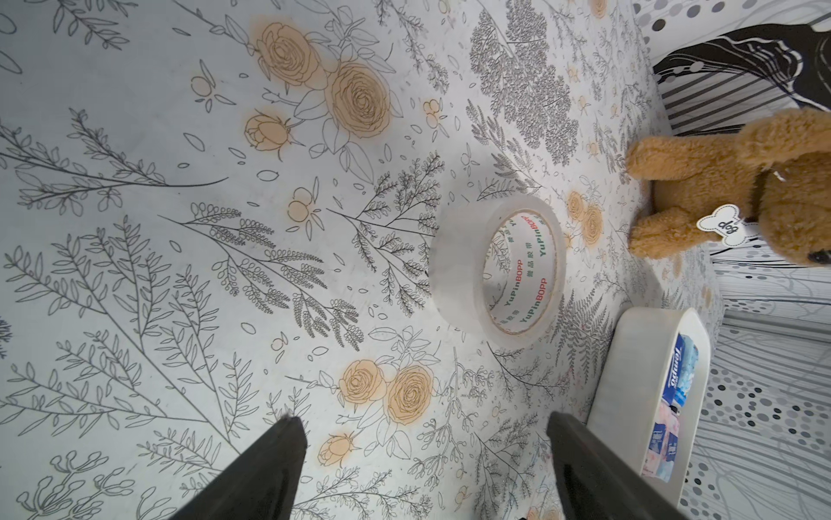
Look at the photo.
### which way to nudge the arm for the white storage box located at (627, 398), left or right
right

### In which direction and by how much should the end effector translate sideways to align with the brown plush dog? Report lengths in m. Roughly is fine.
right: 0.31 meters

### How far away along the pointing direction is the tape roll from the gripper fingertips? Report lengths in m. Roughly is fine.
about 0.16 meters

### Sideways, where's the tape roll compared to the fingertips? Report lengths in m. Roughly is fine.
right: 0.08 meters

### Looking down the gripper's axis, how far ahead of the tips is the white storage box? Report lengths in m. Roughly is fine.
about 0.16 meters

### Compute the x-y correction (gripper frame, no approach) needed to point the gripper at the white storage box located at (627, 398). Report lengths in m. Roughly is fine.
right: 0.23 meters and down: 0.18 meters

